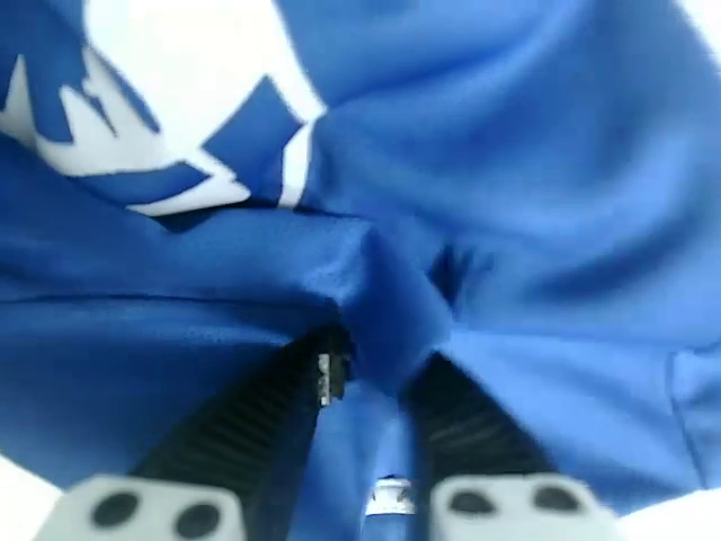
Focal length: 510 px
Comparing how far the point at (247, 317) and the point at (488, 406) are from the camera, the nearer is the point at (488, 406).
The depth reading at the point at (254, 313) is 13 cm.
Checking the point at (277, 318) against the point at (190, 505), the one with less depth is the point at (190, 505).
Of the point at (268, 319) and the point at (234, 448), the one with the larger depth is the point at (268, 319).
